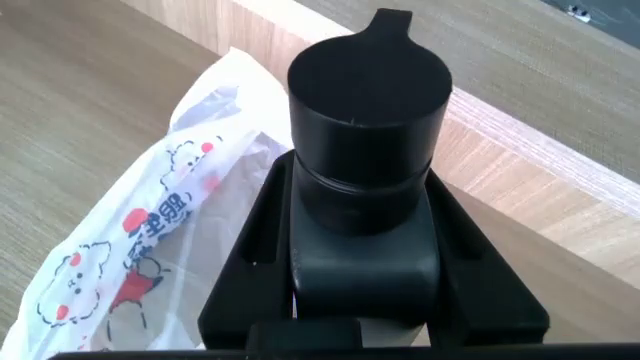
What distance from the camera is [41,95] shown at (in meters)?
0.435

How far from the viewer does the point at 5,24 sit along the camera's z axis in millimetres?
476

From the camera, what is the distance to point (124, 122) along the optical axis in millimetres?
447

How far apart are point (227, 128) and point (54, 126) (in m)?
0.243

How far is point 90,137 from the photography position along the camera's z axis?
424 millimetres

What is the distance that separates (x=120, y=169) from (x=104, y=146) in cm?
4.2

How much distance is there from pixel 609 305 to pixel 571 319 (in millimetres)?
74

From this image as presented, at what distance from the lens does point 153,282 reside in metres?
0.339

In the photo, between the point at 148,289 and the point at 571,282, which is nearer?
the point at 148,289

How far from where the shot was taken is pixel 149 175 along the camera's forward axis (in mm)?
344

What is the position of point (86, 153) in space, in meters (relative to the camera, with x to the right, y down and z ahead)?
(-0.298, -0.032, 0.412)

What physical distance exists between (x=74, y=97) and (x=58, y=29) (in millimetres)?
141

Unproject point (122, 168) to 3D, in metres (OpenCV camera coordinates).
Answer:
(-0.253, -0.013, 0.414)

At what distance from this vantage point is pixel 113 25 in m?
0.524

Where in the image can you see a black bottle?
[369, 130]

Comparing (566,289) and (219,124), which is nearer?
(219,124)

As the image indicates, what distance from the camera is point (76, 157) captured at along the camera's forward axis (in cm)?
40.6

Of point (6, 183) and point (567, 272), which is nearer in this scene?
point (6, 183)
